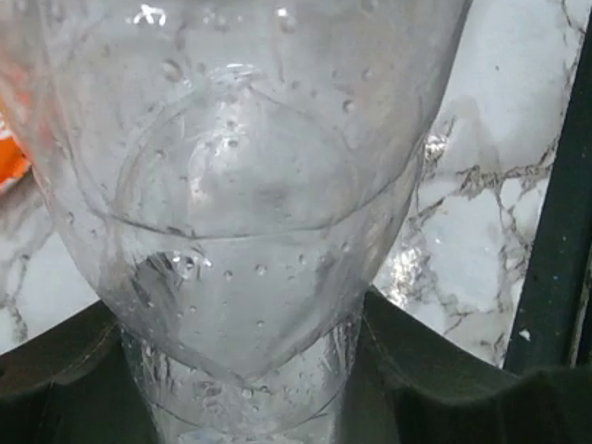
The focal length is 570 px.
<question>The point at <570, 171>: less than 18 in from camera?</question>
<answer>Yes</answer>
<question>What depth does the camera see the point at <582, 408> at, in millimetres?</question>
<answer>~35 mm</answer>
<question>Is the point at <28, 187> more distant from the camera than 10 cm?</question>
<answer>Yes</answer>
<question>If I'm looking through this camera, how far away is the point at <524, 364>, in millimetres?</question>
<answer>~263 mm</answer>
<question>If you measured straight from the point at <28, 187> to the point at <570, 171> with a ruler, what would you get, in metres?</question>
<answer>~0.263 m</answer>
